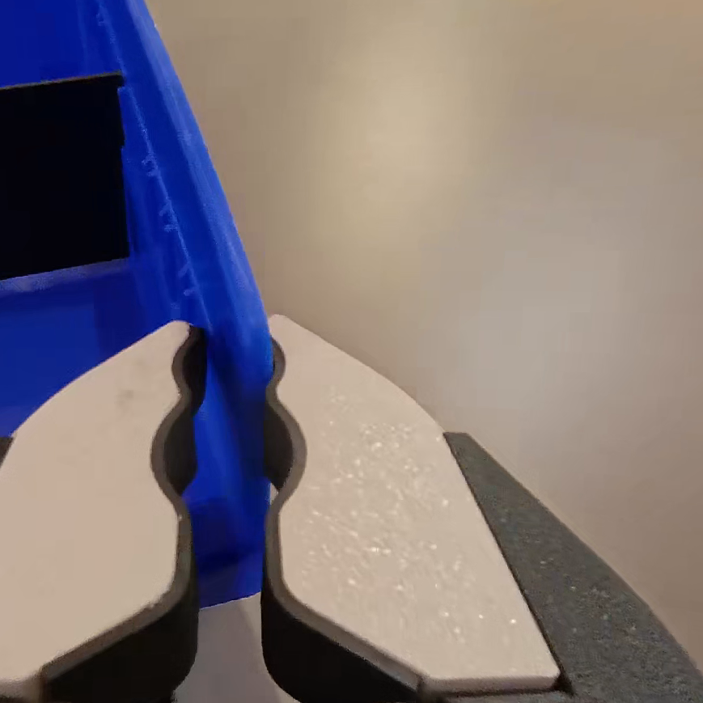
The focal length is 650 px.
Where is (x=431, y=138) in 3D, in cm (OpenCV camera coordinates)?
(3.3, -10.4, 33.5)

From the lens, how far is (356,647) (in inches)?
2.61

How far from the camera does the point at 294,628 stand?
0.069m

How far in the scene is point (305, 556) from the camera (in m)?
0.076

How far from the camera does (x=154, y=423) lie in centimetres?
9.3

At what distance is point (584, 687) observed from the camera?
6.7cm

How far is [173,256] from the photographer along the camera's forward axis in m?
0.151

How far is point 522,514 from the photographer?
0.087m

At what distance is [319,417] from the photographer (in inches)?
3.90

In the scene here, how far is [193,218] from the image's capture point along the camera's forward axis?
0.135m
